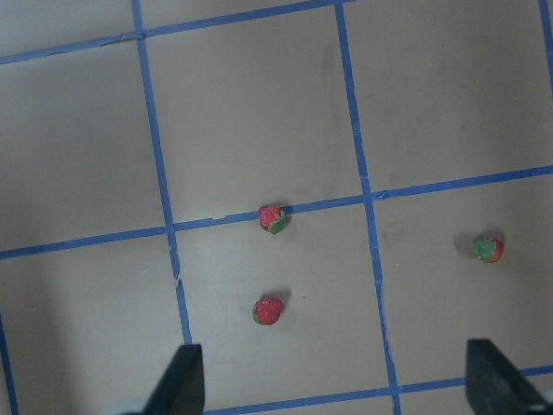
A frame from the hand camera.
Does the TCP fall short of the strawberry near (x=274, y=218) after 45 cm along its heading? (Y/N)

N

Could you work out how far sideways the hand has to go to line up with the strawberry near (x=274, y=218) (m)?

left 0.045

